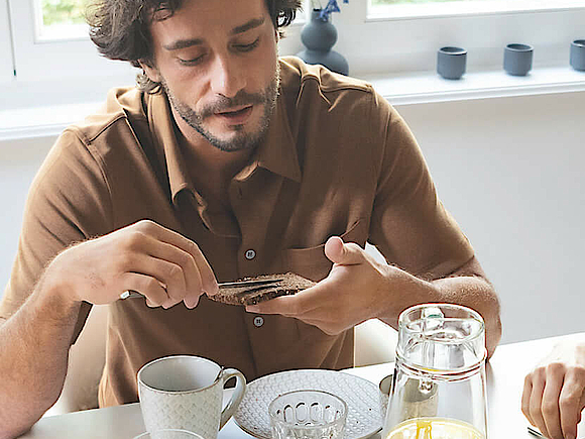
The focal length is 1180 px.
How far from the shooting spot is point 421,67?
8.38ft

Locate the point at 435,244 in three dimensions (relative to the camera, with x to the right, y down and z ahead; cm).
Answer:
(20, 4, 165)

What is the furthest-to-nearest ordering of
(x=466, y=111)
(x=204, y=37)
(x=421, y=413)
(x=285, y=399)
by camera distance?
(x=466, y=111), (x=204, y=37), (x=285, y=399), (x=421, y=413)

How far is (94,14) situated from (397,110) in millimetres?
890

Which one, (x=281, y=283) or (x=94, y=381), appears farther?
(x=94, y=381)

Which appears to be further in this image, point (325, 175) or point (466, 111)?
point (466, 111)

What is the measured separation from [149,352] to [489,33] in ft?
4.23

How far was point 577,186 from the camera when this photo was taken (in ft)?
8.58

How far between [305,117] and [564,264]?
1224mm

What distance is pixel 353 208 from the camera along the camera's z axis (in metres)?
1.63

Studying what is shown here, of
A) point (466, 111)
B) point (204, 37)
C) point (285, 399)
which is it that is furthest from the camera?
point (466, 111)

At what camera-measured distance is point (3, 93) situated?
2.36 metres

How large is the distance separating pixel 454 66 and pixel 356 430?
1.34 m

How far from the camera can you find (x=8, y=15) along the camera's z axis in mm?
2288

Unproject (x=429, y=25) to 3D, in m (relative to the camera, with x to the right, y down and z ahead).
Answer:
(0.29, -0.42, 2.52)

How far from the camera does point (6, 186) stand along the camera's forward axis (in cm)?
229

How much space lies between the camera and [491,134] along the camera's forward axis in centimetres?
250

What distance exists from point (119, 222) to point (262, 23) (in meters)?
0.32

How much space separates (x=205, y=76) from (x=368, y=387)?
46 centimetres

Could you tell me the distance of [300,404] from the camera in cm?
124

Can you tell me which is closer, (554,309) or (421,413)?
(421,413)

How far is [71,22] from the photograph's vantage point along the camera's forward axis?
7.78 ft

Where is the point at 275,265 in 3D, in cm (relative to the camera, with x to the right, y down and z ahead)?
(-2, 6, 162)
